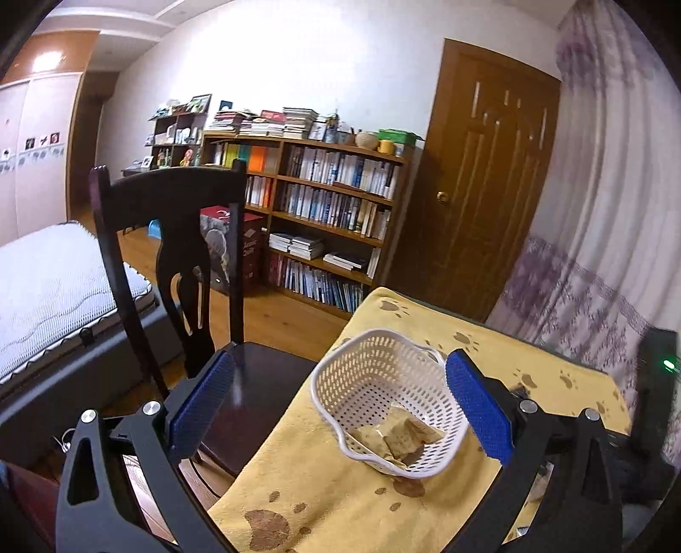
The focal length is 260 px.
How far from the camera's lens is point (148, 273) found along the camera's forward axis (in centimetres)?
171.3

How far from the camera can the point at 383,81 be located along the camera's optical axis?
137.4 centimetres

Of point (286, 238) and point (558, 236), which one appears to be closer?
point (558, 236)

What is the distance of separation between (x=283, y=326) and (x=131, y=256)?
1685mm

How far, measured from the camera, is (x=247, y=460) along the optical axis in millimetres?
428

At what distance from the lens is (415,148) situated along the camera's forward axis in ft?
4.794

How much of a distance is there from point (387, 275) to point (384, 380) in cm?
153.5

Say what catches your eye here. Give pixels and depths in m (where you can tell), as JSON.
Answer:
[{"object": "wooden bookshelf", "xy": [324, 213], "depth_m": 1.672}, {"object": "white perforated basket", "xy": [383, 383], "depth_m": 0.331}, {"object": "quilted mattress", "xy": [47, 294]}, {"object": "dark wooden chair", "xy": [170, 238], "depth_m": 0.457}, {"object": "brown door", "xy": [481, 192], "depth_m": 1.420}]

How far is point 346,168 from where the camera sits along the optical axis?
4.981 feet

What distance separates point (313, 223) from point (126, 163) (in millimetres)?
3253

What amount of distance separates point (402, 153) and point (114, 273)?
1.437 metres

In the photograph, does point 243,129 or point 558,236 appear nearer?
point 558,236

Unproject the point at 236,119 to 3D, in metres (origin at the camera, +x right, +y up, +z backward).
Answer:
(-0.746, 1.176, -1.569)

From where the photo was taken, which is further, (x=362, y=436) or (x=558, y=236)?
(x=558, y=236)

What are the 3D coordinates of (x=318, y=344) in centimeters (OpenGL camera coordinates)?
(-11.4, -38.7, -150.9)

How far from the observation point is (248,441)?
47.3 centimetres

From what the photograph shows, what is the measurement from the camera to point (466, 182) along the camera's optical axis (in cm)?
143.6

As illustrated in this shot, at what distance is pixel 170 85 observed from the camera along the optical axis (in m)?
1.963
